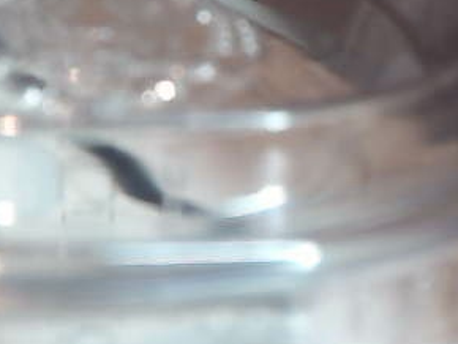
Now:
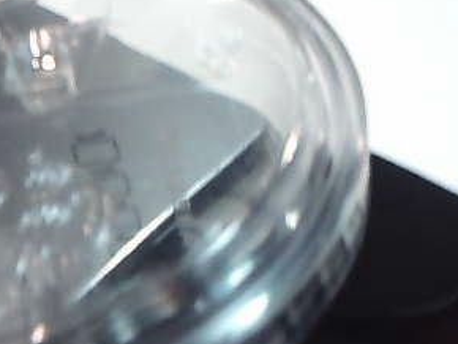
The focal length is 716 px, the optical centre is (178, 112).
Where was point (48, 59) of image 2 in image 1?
out of view
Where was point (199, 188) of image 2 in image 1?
out of view
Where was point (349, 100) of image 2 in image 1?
out of view
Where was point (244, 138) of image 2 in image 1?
out of view
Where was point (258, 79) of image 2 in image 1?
out of view
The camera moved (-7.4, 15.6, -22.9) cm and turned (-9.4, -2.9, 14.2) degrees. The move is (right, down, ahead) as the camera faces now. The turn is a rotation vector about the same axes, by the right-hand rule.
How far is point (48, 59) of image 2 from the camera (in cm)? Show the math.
Same point in image 1: out of view, so can't triangulate
Depth: about 34.1 cm
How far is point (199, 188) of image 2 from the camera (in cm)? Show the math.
Same point in image 1: out of view, so can't triangulate
Depth: about 26.6 cm
